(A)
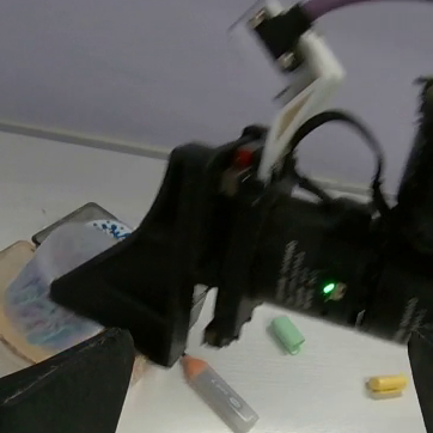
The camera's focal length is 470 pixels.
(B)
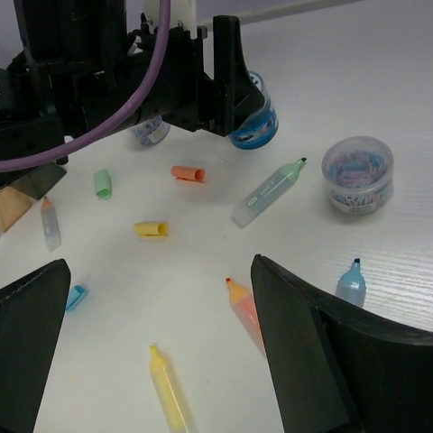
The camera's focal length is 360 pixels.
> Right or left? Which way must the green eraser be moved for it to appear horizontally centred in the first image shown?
left
